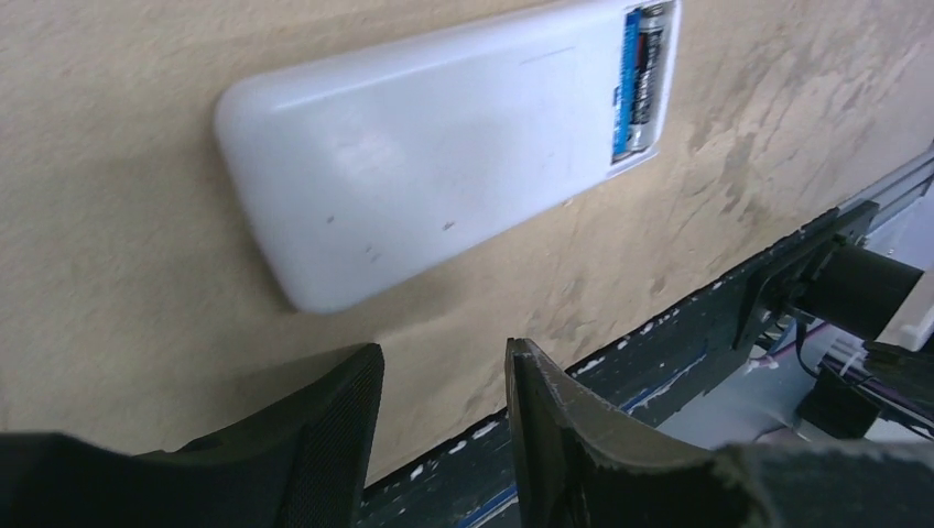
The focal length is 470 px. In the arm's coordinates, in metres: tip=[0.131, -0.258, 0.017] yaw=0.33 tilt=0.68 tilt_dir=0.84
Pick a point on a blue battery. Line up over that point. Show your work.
Blue battery: at (630, 37)
Where the gripper would land: (426, 323)
Gap right in the picture ≈ 0.056 m
Gap up in the picture ≈ 0.087 m
Picture right, in the arm's axes = (cos(yaw), sin(yaw)) = (cos(0.33), sin(0.33)) = (0.946, 0.324)
Picture up, in the arm's axes = (-sin(yaw), cos(yaw)) = (-0.324, 0.946)
Move = gap right · picture right + gap up · picture up = 0.056 · (0.946, 0.324) + 0.087 · (-0.324, 0.946) = (0.025, 0.100) m
Target = tip + move = (0.131, -0.258) + (0.025, 0.100) = (0.156, -0.158) m
Distance to move = √(0.025² + 0.100²) = 0.103 m
Lined up before moving (within 0.02 m)? 0.103 ≥ 0.02, so no
